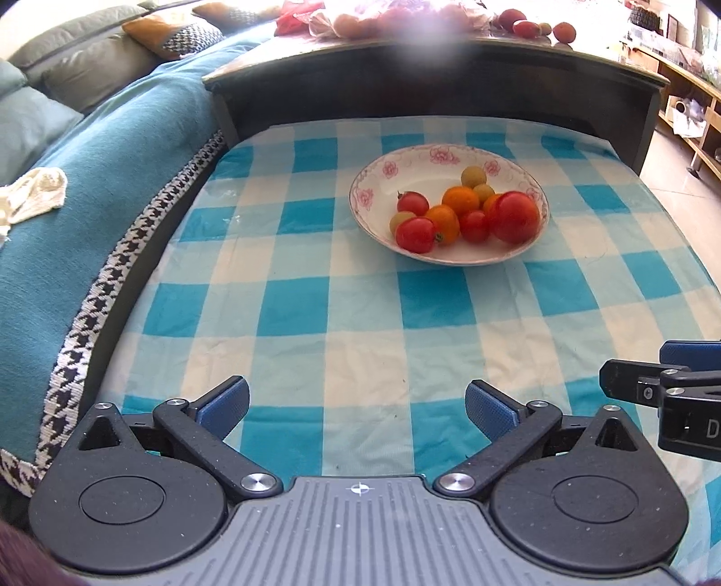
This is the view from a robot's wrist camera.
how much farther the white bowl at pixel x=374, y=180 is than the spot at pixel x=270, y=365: 3.3 inches
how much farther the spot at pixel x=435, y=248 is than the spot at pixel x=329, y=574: 9.3 inches
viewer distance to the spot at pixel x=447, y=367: 8.7 inches
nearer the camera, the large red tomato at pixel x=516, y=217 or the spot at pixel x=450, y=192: the large red tomato at pixel x=516, y=217
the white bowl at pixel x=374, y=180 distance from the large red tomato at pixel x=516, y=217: 5.8 inches
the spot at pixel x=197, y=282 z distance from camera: 11.2 inches
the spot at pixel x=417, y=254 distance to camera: 9.9 inches
